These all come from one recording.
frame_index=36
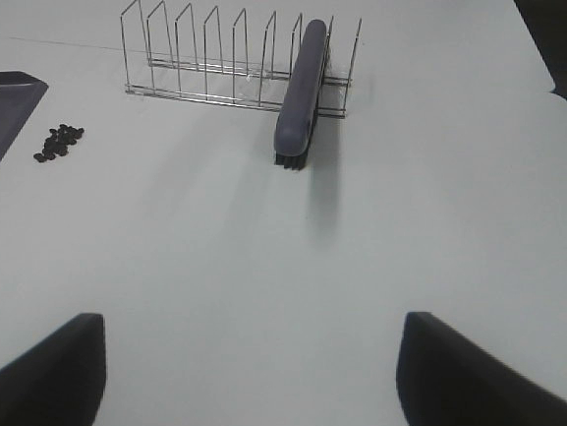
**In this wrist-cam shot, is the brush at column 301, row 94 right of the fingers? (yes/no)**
yes

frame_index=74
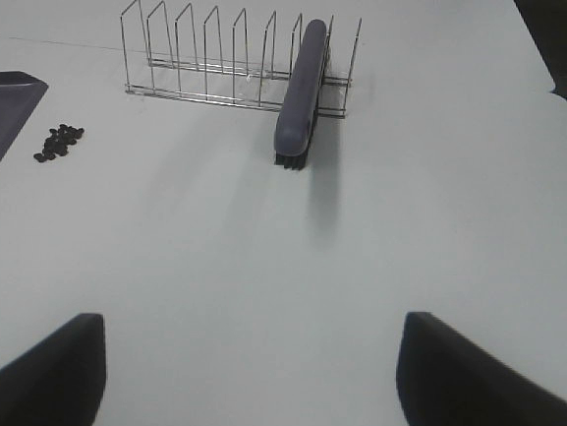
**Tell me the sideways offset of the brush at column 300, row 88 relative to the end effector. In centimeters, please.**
right by 5.1cm

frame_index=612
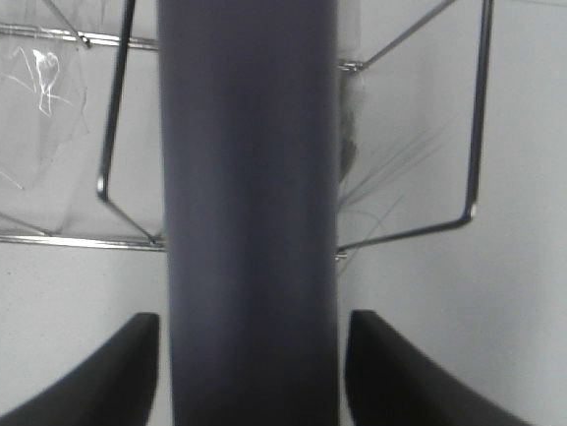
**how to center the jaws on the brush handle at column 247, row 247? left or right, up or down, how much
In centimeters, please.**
left by 0.1cm and up by 3.1cm

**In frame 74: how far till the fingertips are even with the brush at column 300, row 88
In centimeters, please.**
about 36.7cm

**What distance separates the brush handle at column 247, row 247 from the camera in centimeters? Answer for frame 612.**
about 10.1cm

